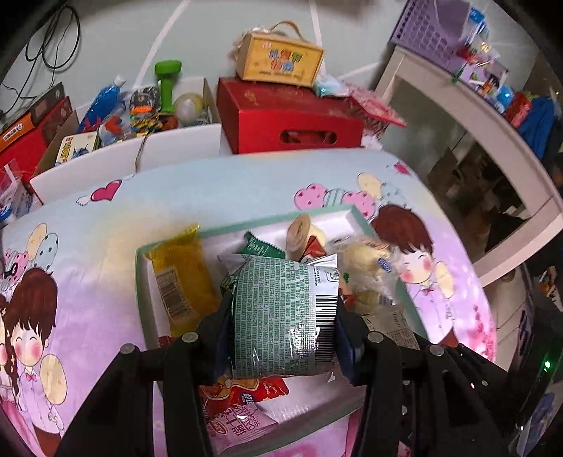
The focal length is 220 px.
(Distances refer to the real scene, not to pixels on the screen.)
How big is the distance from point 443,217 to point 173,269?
51.4cm

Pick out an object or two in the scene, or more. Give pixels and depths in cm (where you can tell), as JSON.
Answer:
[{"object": "cartoon-print cloth", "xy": [443, 287], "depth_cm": 28.5}, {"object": "white shelf", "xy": [475, 116]}, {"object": "green-printed snack packet", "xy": [282, 302], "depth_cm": 9.7}, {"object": "yellow carry box", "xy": [278, 63], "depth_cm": 41.3}, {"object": "yellow packet", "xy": [183, 278], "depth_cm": 17.3}, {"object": "red box", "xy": [289, 120], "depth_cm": 40.4}]

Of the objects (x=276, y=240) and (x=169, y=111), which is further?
(x=169, y=111)

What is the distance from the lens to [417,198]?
1.272ft

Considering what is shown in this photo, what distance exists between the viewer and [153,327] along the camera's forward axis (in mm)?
185

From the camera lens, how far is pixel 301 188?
33.5cm

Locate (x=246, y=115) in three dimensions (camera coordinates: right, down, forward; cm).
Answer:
(-6.5, -24.2, 36.1)

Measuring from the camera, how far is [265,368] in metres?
0.09

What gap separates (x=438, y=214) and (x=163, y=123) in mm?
653

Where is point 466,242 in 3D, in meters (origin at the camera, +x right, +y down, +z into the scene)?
(1.359, 0.005, 1.148)

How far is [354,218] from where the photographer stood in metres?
0.31

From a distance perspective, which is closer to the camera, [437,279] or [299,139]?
[437,279]

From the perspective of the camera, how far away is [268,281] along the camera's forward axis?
0.334 feet

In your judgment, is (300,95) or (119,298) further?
(300,95)

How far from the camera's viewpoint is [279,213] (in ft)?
0.98

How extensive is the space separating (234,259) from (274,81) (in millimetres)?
548

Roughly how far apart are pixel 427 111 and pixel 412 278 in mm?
1132

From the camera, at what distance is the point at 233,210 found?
0.29m
